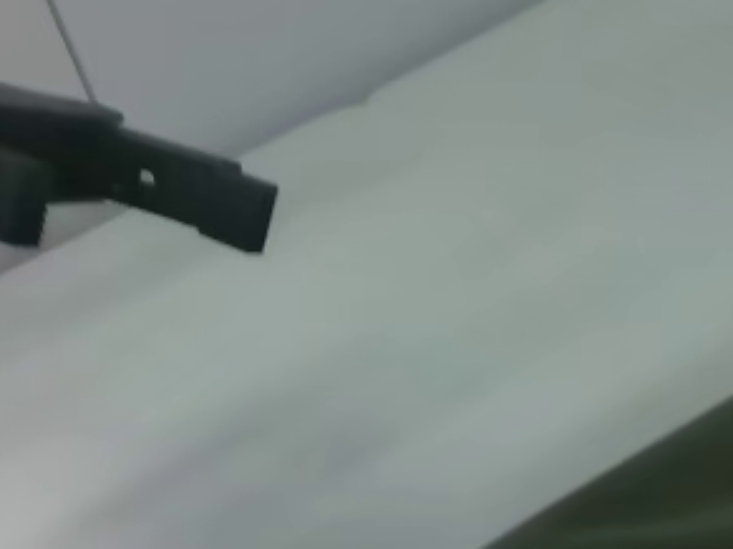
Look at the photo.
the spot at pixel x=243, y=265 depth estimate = 792 mm
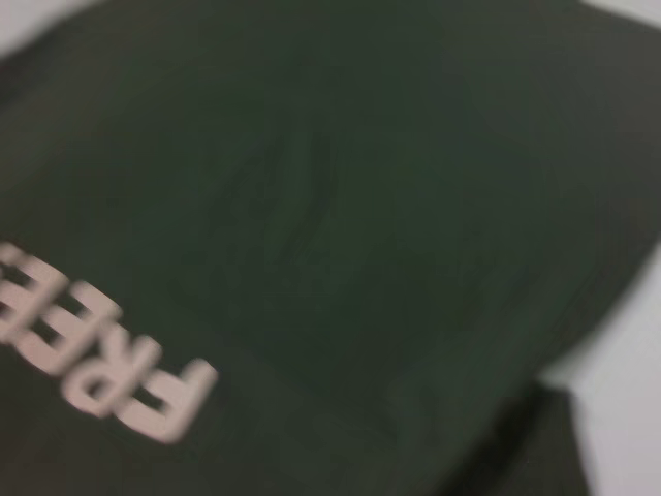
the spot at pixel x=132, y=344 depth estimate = 362 mm
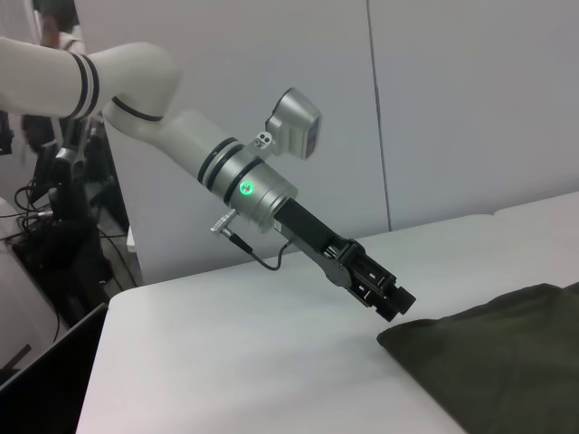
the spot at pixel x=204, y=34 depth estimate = 744 mm
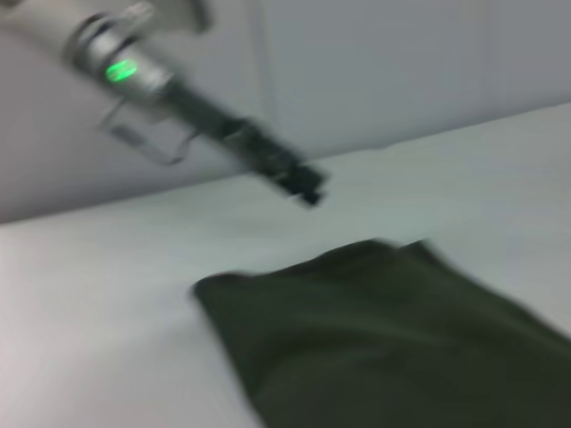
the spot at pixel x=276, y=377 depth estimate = 443 mm
